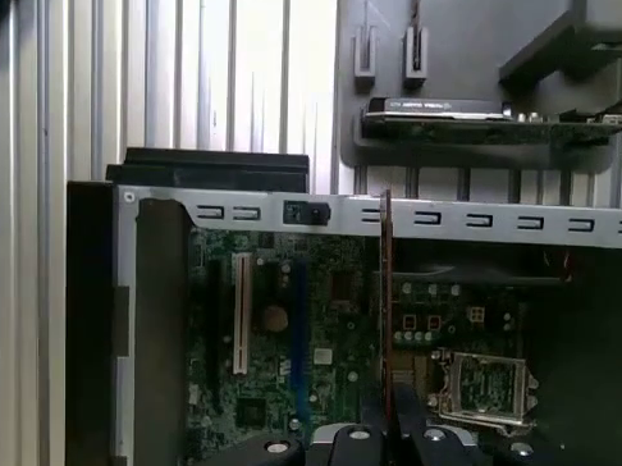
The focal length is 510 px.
Question: Straight-line distance, the surface at (60, 261) to the surface at (543, 172)? Answer in a sentence.
Answer: A string stretched from the surface at (60, 261) to the surface at (543, 172) would measure 37.1 cm.

Question: For this photo, is the surface at (229, 12) or the surface at (557, 40) closer to the camera? Answer in a sentence.
Answer: Between the surface at (229, 12) and the surface at (557, 40), the one that comes first in depth is the surface at (557, 40).

Question: Compare the depth of the surface at (543, 172) and the surface at (579, 325); which is closer to the camera? Answer in a sentence.
Answer: Weighing the surface at (543, 172) against the surface at (579, 325) for camera distance, the nearer is the surface at (579, 325).

Question: What depth would a depth sensor at the camera report for the surface at (119, 22)? Answer in a sentence.
Answer: The estimated depth of the surface at (119, 22) from the camera is 38.4 cm.

Question: Along the viewing direction, how far away is the surface at (591, 106)? Tell me briefly.
Answer: The surface at (591, 106) is at a depth of 36.1 cm.

